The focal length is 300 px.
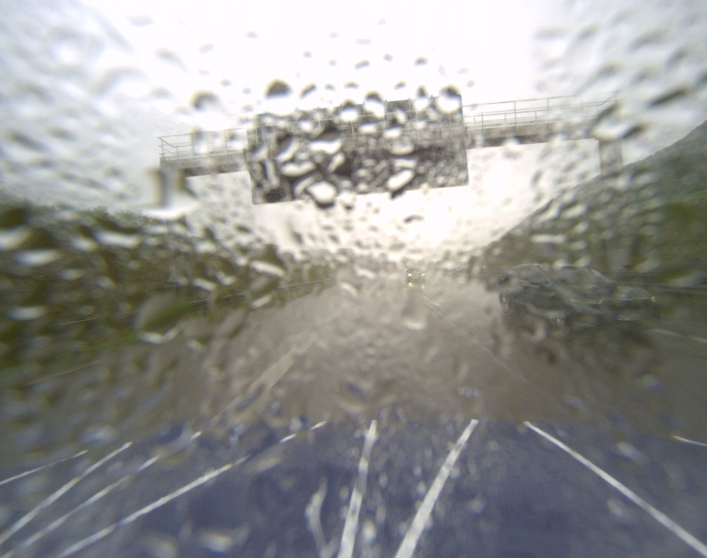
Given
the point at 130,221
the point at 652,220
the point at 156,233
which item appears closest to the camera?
the point at 130,221

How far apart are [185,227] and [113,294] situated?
474 centimetres

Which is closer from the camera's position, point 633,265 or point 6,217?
point 633,265

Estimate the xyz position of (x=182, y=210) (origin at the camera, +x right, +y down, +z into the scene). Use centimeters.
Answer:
(-844, -342, 1543)

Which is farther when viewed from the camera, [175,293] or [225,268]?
[225,268]

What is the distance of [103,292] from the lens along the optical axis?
1197cm

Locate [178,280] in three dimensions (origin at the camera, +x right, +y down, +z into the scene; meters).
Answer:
(-8.18, 0.04, 14.74)

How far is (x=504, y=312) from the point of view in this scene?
29.9ft

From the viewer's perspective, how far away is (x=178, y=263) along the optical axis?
14789 millimetres

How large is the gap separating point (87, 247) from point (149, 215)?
20.2ft

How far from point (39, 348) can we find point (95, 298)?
720cm

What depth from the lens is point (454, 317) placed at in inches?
376

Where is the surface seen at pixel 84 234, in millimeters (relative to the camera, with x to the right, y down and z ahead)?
(-13543, -2261, 16127)

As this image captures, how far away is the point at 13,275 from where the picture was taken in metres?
10.2

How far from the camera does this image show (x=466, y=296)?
13851mm

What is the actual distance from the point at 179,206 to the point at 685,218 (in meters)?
61.1

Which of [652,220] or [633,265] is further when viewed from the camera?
[652,220]

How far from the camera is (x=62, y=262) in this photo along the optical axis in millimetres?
12516

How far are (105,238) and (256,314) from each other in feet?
36.2

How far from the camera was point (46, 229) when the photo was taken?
1468 centimetres

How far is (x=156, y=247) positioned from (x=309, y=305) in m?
12.4

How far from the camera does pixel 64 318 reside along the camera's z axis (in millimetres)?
9680

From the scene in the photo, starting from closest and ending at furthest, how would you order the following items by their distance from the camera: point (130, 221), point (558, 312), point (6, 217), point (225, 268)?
1. point (558, 312)
2. point (6, 217)
3. point (130, 221)
4. point (225, 268)
